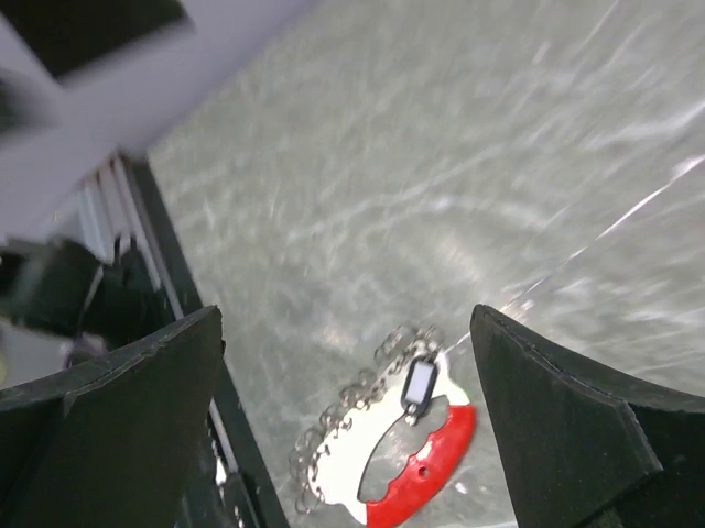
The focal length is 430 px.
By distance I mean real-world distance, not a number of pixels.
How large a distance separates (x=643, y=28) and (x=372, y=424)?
42.9cm

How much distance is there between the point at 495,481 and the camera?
29.9 cm

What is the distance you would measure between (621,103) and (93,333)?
0.55 metres

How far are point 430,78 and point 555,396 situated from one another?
1.477 ft

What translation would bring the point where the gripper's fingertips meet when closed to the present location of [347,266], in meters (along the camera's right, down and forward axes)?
(-0.007, -0.014, 0.268)

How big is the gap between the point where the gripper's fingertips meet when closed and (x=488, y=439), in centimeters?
21.8

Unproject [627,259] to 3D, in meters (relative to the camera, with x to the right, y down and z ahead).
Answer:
(0.200, -0.002, 0.321)

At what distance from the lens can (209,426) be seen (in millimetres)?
410

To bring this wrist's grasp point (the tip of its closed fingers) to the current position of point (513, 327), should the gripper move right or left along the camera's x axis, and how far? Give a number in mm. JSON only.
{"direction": "right", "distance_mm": 47}

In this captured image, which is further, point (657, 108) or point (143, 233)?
point (143, 233)

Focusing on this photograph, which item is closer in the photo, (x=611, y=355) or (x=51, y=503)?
(x=51, y=503)

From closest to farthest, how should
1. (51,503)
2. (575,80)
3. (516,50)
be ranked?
(51,503) → (575,80) → (516,50)

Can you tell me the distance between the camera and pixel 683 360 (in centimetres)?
28.3

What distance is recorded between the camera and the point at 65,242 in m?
0.41

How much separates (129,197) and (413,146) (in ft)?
1.35

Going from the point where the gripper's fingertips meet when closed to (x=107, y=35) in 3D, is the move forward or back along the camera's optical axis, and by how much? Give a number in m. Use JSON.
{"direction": "forward", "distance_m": 0.028}

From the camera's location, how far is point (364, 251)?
16.41 inches

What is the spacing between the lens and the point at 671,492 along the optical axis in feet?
0.19

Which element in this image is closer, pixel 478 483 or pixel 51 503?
pixel 51 503

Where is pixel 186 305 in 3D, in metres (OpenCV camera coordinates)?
(-0.195, 0.049, 0.483)

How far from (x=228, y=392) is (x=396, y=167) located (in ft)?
0.91

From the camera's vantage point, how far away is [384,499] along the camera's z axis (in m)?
0.32

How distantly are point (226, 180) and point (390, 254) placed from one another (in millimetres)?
256

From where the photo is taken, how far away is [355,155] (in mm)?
470

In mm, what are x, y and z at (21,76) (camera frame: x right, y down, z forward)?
(-418, -229, 528)

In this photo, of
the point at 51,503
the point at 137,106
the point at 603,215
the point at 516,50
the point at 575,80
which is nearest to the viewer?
the point at 51,503

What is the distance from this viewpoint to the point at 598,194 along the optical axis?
34.9 centimetres
